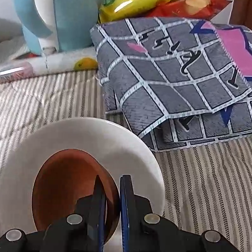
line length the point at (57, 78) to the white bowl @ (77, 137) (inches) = 6
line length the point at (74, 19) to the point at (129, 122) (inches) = 8
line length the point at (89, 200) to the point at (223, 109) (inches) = 8
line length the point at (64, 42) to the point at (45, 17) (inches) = 2
